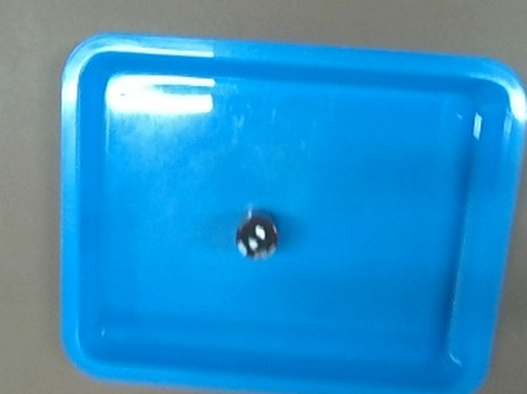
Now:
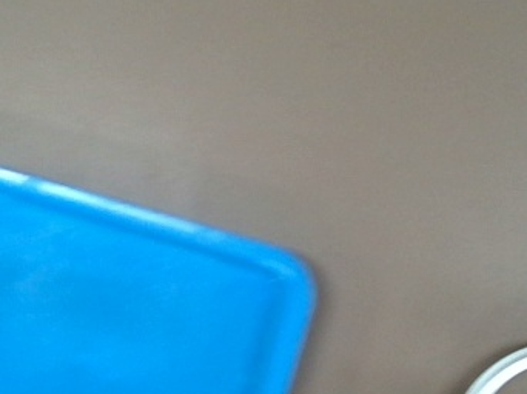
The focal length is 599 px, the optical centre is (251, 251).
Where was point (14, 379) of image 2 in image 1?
[213, 261]
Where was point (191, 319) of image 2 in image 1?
[390, 155]
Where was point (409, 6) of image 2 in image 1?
out of view
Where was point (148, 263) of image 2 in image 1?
[335, 108]
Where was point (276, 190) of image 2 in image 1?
[457, 0]
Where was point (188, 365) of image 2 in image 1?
[395, 202]
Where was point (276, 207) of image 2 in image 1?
[460, 18]
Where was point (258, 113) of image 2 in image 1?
out of view
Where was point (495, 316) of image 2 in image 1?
out of view
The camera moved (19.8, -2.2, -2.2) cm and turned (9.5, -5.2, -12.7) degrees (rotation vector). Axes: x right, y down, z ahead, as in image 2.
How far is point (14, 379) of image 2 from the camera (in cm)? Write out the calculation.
Same point in image 1: (213, 261)
Lens distortion: small
Corrected for the turn = (213, 261) rotated by (-9.5, 5.2, 12.7) degrees = (255, 358)
Disparity in x = 255 - 14 = 241 px
Pixels from centre = 255 - 251 = 4 px
Depth = (focal length × move right - pixels from centre × move ahead) / disparity = (599 × 19.8 - 4 × (-2.2)) / 241 = (11860.2 - (-8.8)) / 241 = 11869 / 241 = 49.2 cm
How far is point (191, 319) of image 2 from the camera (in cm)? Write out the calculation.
Same point in image 1: (390, 155)
Lens distortion: small
Corrected for the turn = (390, 155) rotated by (-9.5, 5.2, 12.7) degrees = (454, 293)
Disparity in x = 454 - 191 = 263 px
Pixels from centre = 454 - 251 = 203 px
Depth = (focal length × move right - pixels from centre × move ahead) / disparity = (599 × 19.8 - 203 × (-2.2)) / 263 = (11860.2 - (-446.6)) / 263 = 12306.8 / 263 = 46.8 cm
